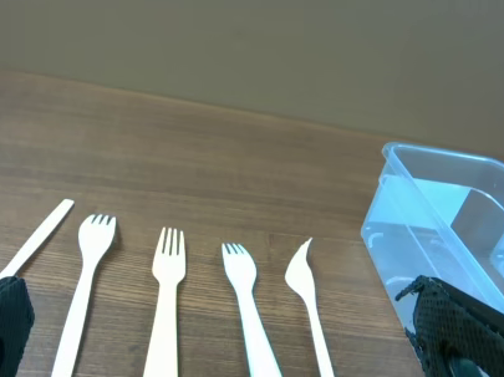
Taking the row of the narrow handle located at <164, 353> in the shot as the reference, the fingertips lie above it.
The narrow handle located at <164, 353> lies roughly 19.3 centimeters from the fingertips.
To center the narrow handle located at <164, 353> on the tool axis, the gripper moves 3.8 centimeters left and 15.8 centimeters down.
